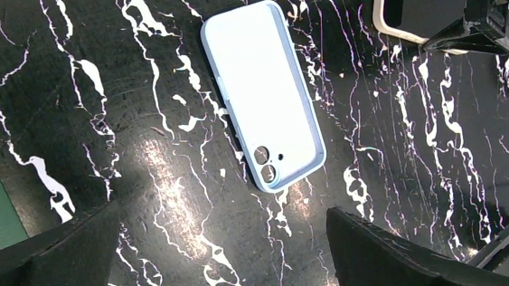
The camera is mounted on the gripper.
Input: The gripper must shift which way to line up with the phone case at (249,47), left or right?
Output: Confirmed: right.
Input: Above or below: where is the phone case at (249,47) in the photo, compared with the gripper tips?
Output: In the photo, the phone case at (249,47) is above the gripper tips.
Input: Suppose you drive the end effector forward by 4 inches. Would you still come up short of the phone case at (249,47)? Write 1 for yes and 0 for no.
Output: 1
